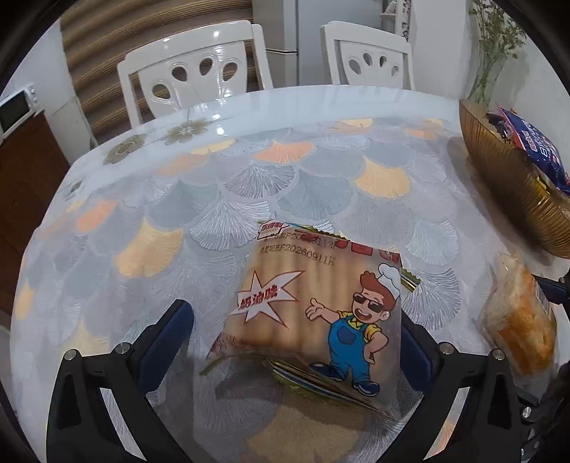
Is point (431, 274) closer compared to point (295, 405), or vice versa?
point (295, 405)

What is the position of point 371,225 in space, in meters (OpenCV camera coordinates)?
(0.060, -0.009, 0.140)

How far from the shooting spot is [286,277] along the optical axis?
88 millimetres

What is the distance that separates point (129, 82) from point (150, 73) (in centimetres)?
5.5

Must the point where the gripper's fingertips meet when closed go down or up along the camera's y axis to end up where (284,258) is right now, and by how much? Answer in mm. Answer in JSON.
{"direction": "up", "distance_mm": 26}

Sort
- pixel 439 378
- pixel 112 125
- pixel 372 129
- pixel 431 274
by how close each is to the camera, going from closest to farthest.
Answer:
pixel 439 378 < pixel 431 274 < pixel 372 129 < pixel 112 125

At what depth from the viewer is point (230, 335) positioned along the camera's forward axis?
7.7cm

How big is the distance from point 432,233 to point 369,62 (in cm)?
63.2

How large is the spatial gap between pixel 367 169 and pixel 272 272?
13.8cm

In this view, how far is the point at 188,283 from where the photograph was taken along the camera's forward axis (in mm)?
116

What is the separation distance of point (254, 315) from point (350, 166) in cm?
15.2

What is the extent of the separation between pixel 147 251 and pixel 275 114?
24.7 centimetres

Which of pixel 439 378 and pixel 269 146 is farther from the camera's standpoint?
pixel 269 146

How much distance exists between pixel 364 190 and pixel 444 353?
0.428 feet

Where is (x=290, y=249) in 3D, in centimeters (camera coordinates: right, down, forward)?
(0.3, 0.5, 9.7)

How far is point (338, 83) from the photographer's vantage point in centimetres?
46.0

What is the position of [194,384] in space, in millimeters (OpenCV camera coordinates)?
(-43, 71, 83)

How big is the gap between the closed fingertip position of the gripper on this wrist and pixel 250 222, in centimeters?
5.1

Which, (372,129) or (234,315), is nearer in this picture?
(234,315)

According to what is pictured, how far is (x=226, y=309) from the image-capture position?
10.7cm

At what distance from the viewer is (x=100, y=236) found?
0.451 feet

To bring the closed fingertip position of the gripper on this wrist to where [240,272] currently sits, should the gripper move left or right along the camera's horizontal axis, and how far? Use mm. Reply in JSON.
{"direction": "left", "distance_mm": 23}

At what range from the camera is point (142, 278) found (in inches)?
4.63

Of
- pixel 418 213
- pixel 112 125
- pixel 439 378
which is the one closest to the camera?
pixel 439 378

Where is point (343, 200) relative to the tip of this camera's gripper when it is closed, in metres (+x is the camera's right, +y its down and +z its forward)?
(0.044, -0.062, 0.023)

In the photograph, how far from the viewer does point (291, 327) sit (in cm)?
7.5

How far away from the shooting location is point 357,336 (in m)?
0.072
